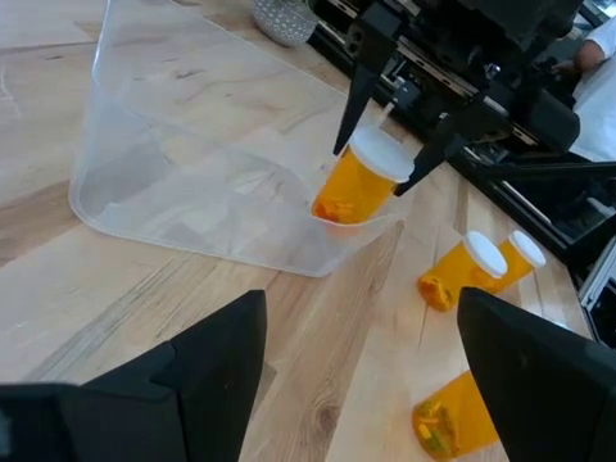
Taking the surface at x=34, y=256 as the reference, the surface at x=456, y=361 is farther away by 13.4 cm.
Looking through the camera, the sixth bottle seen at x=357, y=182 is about 25.7 cm away.
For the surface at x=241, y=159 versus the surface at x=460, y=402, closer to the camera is the surface at x=460, y=402.
